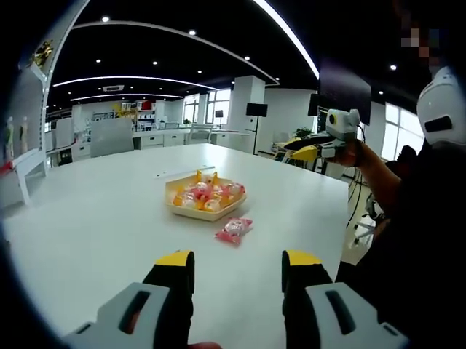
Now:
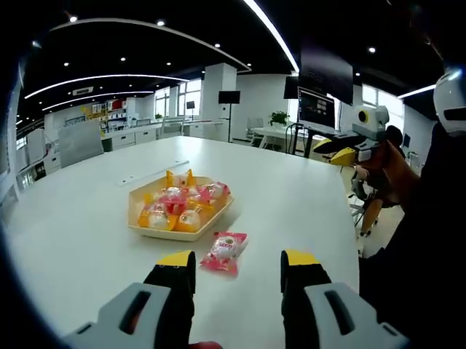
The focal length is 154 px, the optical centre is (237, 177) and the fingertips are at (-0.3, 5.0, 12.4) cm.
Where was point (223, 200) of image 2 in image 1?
[239, 196]
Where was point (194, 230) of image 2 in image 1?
[214, 213]
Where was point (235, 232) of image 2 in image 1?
[244, 218]
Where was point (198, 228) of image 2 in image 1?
[218, 210]
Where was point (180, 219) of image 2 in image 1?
[205, 205]
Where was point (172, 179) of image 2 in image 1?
[200, 178]
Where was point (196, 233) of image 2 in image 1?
[216, 213]
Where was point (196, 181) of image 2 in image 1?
[220, 181]
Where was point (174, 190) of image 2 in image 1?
[202, 184]
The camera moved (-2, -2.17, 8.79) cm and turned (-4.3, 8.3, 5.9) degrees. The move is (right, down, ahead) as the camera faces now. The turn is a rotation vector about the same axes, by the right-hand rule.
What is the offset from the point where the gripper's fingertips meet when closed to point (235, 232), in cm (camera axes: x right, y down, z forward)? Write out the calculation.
Same point in image 1: (244, 218)
Lens distortion: small
Without the rotation = (244, 218) rotated by (4.3, -8.3, -5.9) degrees = (225, 206)
Disparity in y = 206 − 232 = -26 px
Pixels from centre = 206 − 177 = 29 px
Depth = (focal length × move down − pixels from centre × move ahead) ÷ disparity = (154 × (-2.17) − 29 × 8.79) ÷ (-26) = (-334.18 − 254.91) ÷ (-26) = -589.09 ÷ (-26) = 22.7 cm
Right of the camera ≈ -0.4 cm
Down from the camera ≈ 8.5 cm
Offset = (right, down, depth) − fingertips = (-0.4, 8.5, 22.7) − (-0.3, 5.0, 12.4) = (-0.1, 3.5, 10.3) cm
Between the fingers? no
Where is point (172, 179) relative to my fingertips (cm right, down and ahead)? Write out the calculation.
Same point in image 1: (200, 178)
Lens distortion: small
Without the rotation = (200, 178) rotated by (4.3, -8.3, -5.9) degrees = (175, 171)
Disparity in y = 171 − 179 = -8 px, too small to triangulate
Depth by eye ≈ 33.3 cm
Right of the camera ≈ -15.1 cm
Down from the camera ≈ 0.6 cm
Offset = (right, down, depth) − fingertips = (-15.1, 0.6, 33.3) − (-0.3, 5.0, 12.4) = (-14.8, -4.4, 20.9) cm
Between the fingers? no
